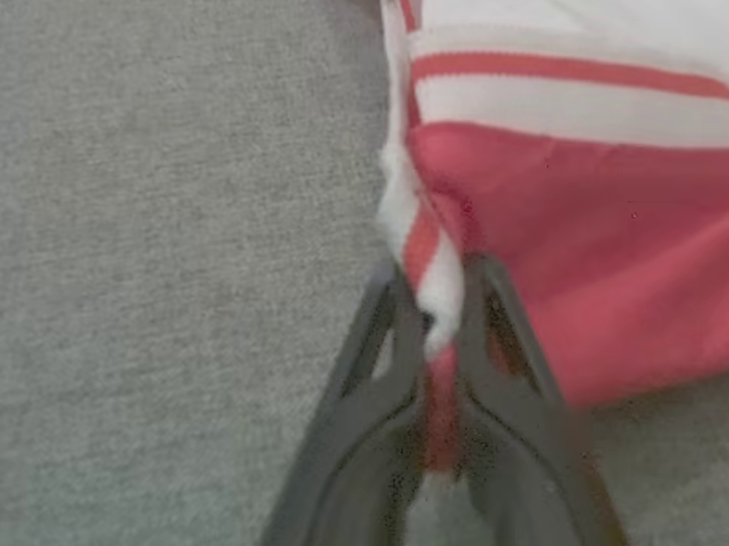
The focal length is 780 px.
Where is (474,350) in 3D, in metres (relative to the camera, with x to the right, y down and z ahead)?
(0.012, 0.009, 0.087)

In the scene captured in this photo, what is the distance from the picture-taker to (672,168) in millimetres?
123

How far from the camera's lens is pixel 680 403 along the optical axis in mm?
116

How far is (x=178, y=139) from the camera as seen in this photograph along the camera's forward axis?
161 mm

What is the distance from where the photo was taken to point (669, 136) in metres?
0.124

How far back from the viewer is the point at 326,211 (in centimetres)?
14.4

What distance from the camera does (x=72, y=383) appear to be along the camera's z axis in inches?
4.91

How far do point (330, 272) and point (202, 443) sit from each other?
0.116 ft

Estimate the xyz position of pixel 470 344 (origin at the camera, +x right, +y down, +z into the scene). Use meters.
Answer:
(0.012, 0.008, 0.088)

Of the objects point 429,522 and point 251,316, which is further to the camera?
point 251,316

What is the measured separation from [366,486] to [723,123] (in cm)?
9.5

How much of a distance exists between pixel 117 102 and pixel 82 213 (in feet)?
0.111

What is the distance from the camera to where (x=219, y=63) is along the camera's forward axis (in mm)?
179

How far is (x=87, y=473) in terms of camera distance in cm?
11.5

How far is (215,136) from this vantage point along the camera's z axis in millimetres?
161

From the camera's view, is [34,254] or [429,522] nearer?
[429,522]

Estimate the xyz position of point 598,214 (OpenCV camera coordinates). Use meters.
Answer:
(0.037, -0.009, 0.122)

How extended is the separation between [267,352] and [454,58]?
57 mm

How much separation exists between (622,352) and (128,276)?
82 millimetres

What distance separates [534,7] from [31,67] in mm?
115

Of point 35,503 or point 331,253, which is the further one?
point 331,253
